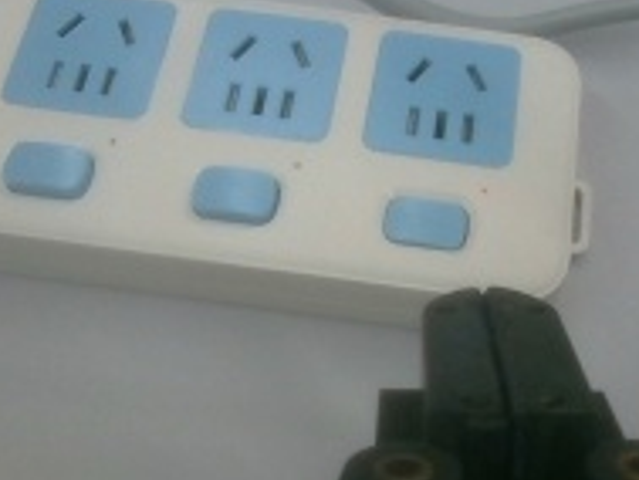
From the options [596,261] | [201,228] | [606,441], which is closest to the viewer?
[606,441]

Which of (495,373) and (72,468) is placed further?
(72,468)

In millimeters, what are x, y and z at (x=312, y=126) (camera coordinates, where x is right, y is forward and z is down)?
(-1, 175, -26)

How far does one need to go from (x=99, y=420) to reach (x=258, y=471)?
1.58 inches

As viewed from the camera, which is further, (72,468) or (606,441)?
(72,468)

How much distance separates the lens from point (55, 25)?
0.191 m

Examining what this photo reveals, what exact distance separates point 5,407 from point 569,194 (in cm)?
14.3

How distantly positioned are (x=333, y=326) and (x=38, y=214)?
71 millimetres

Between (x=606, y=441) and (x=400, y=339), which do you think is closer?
(x=606, y=441)

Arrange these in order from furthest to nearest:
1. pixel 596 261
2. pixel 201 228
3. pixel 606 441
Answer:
1. pixel 596 261
2. pixel 201 228
3. pixel 606 441

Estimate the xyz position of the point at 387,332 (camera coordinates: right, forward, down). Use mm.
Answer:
(17, 184, 24)

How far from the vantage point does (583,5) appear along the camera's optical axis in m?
0.208

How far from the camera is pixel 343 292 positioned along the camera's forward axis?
0.167m

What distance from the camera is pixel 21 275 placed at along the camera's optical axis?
0.197m

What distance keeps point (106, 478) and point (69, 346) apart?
34 mm

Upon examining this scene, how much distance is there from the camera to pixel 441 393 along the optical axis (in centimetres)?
8.3

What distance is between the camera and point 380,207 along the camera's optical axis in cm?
16.5

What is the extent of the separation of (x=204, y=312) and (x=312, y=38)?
73 mm

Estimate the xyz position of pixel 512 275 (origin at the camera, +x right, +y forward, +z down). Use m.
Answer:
(0.043, 0.158, 0.008)

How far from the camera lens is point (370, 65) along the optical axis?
0.594 ft

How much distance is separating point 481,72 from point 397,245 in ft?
0.164

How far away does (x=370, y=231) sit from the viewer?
163 millimetres

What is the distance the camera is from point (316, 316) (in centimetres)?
18.7
